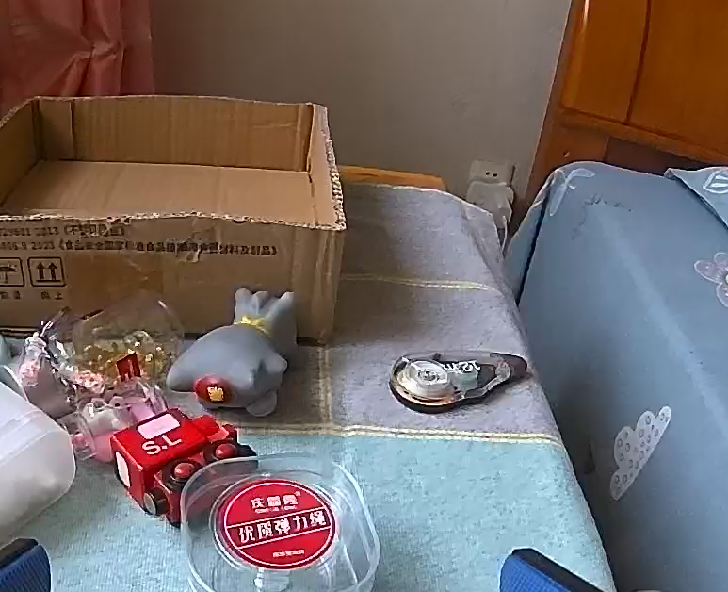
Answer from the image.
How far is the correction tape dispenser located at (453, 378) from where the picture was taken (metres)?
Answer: Approx. 0.397 metres.
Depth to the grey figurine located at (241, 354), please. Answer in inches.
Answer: Approx. 13.2 inches.
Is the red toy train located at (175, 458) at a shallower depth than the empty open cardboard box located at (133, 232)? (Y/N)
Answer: Y.
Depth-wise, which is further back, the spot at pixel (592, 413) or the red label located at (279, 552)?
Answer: The spot at pixel (592, 413).
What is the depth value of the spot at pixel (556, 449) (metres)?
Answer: Approx. 0.375 metres.
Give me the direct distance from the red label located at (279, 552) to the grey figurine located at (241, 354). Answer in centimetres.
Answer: Approx. 11.7 centimetres.
